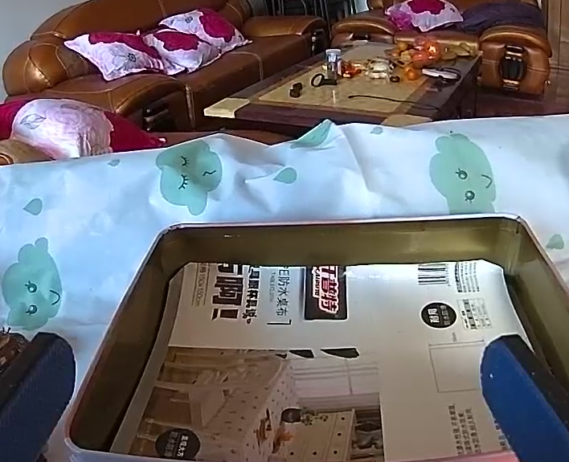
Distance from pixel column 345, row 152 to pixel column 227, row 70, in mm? 2417mm
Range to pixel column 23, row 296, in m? 0.288m
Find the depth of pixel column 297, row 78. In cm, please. 197.9cm
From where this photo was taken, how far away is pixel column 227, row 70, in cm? 256.1cm
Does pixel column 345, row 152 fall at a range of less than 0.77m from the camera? Yes
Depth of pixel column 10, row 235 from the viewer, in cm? 29.7cm
